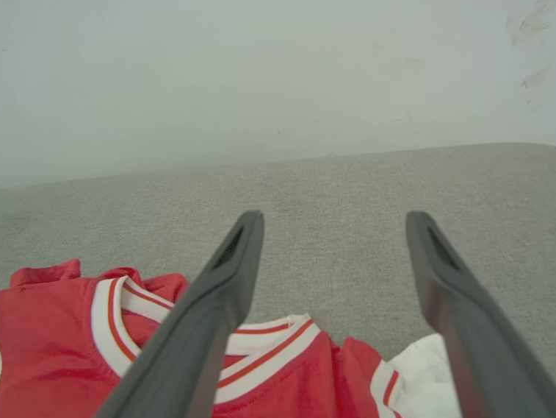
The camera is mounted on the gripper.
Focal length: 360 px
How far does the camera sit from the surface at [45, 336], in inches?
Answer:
~9.6 in
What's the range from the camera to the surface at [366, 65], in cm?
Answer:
~55.6 cm
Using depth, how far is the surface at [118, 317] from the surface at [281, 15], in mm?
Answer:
~470 mm
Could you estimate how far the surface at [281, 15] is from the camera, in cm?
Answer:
~53.0 cm
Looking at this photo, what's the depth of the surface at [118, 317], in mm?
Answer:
~246 mm
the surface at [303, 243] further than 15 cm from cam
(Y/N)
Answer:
Y
